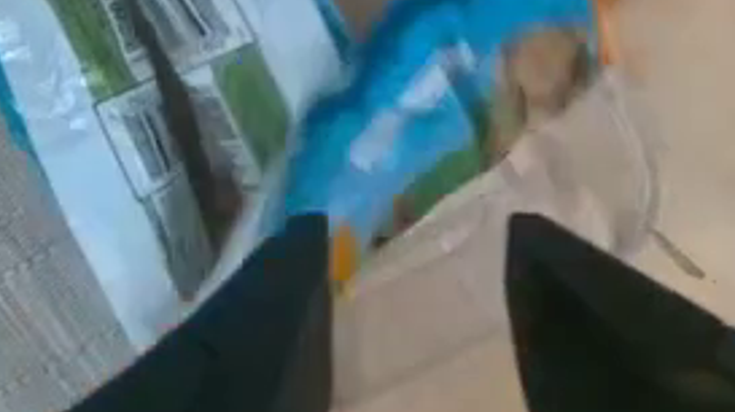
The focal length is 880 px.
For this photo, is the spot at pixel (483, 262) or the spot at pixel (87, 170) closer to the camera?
Going with the spot at pixel (87, 170).
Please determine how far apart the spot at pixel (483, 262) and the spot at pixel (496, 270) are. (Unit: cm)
Approximately 0.4 cm.
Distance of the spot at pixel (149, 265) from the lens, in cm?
The spot at pixel (149, 265) sits about 16.7 cm away.
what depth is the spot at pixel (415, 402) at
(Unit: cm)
Somewhere near 22.4 cm.
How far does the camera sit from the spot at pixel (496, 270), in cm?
Its depth is about 21.3 cm.
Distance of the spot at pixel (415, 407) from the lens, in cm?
Roughly 22.5 cm from the viewpoint.
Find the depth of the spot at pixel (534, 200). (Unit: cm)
It's roughly 20.8 cm from the lens.
